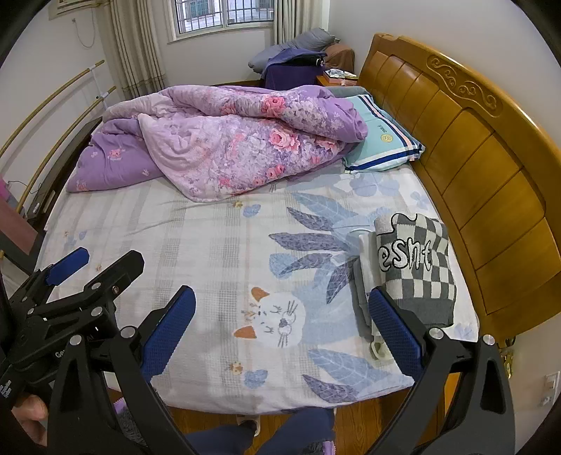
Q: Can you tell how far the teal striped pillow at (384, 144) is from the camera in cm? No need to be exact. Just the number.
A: 88
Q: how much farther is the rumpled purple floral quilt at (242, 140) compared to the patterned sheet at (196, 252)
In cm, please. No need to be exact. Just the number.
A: 11
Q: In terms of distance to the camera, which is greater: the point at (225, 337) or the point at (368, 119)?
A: point at (368, 119)
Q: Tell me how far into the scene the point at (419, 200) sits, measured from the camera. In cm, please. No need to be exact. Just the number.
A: 82
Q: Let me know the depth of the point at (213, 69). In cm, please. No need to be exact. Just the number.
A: 263
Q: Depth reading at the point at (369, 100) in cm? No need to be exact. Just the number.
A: 113
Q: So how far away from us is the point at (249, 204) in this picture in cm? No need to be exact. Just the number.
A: 83
